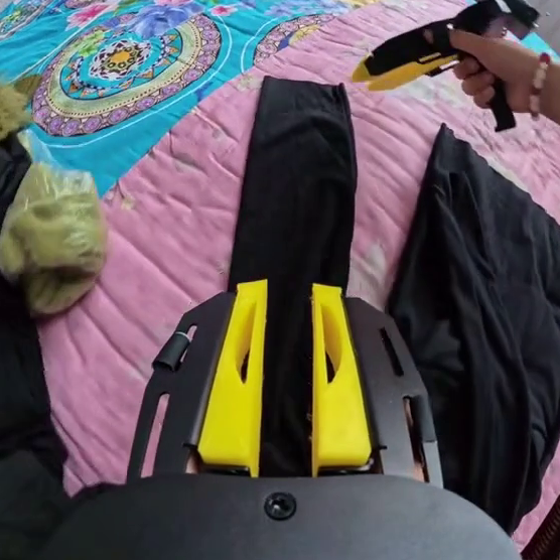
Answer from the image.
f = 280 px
Query: If I'm looking through this camera, how far away is the spot at (x=413, y=177)? Report lengths in centimeters. Leave out the unit.
Result: 32.7
Query: Please tell me the depth of the spot at (x=49, y=274) as seen from the camera. Report lengths in centimeters. Leave out the unit.
Result: 23.9
Query: quick q: the spot at (x=302, y=90) under 47 centimetres from the cam?
Result: Yes
